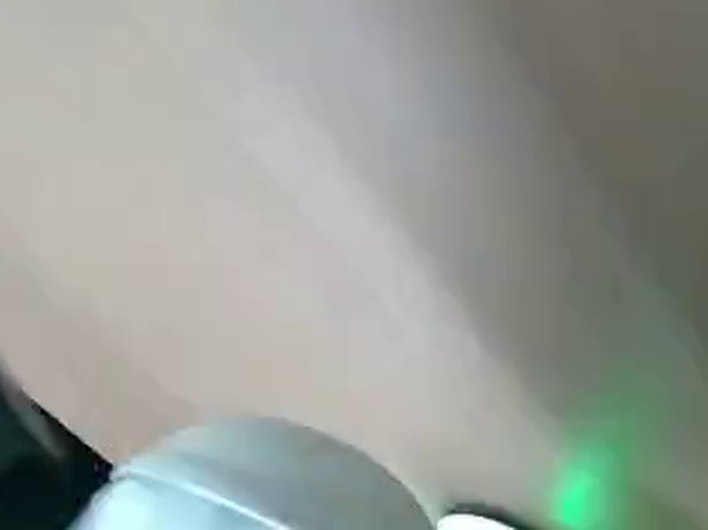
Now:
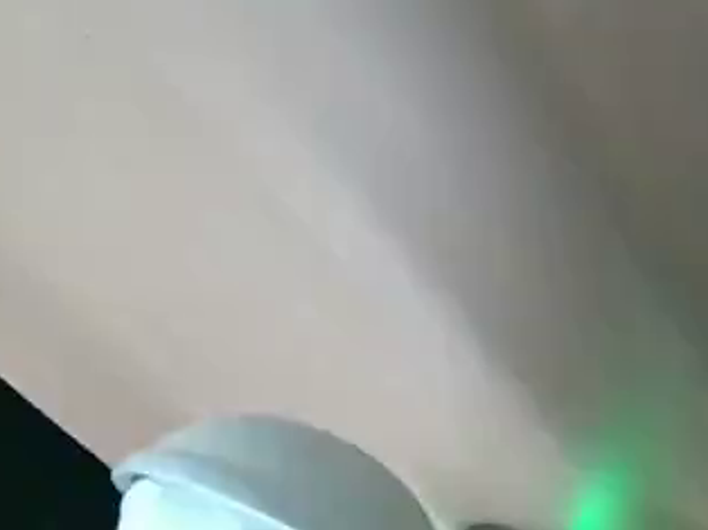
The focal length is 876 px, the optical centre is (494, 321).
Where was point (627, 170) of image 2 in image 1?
[622, 142]
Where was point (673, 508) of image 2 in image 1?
[660, 489]
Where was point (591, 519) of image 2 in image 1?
[577, 500]
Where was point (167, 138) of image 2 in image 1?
[148, 105]
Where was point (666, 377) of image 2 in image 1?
[656, 356]
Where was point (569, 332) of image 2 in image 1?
[558, 309]
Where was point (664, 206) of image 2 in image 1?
[658, 180]
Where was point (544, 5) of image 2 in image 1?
out of view
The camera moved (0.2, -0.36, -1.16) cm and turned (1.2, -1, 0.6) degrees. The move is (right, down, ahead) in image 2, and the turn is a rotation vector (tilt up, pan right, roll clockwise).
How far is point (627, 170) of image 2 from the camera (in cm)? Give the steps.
In image 1: (622, 142)
Lens distortion: small
Without the rotation = (622, 142) rotated by (-1.2, 1, -0.6) degrees = (635, 159)
Disparity in y = 159 - 170 = -11 px
Pixels from centre = 159 - 321 = -162 px
Depth = (focal length * move down - pixels from centre * move ahead) / disparity = (876 * (-0.36) - (-162) * (-1.16)) / (-11) = (-315.36 - 187.92) / (-11) = -503.28 / (-11) = 45.8 cm
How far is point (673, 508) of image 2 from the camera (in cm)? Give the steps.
In image 1: (660, 489)
Lens distortion: small
Without the rotation = (660, 489) rotated by (-1.2, 1, -0.6) degrees = (678, 507)
Disparity in x = 678 - 673 = 5 px, too small to triangulate
Estimated depth ≈ 67.3 cm
